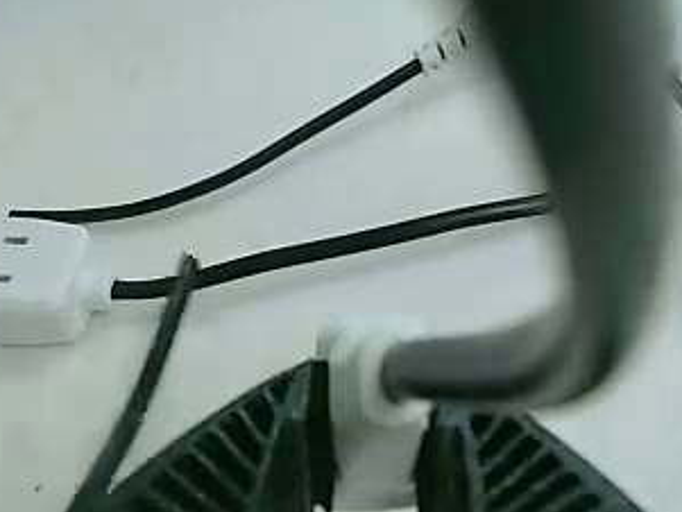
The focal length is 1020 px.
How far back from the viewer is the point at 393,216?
27.5 centimetres

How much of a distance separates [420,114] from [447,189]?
2.9 cm

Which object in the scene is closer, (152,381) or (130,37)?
(152,381)

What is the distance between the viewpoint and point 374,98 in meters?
0.299

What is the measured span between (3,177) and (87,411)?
0.283 feet

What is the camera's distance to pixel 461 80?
0.299m

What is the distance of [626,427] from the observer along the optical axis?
22.9 centimetres

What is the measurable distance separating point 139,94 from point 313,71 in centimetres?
5.4

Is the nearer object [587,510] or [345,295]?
[587,510]

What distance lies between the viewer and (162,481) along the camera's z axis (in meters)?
0.107

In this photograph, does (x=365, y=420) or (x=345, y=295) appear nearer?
(x=365, y=420)

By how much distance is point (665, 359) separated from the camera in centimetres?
23.6

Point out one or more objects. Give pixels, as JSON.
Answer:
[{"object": "small white plug", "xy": [368, 372]}]

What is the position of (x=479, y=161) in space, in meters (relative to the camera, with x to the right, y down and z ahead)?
(0.038, -0.026, 0.280)

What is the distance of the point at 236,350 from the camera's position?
0.259 m

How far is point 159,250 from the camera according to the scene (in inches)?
11.07

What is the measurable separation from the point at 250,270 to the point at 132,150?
0.061m

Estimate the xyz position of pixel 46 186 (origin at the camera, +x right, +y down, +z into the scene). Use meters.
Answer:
(-0.084, -0.020, 0.302)
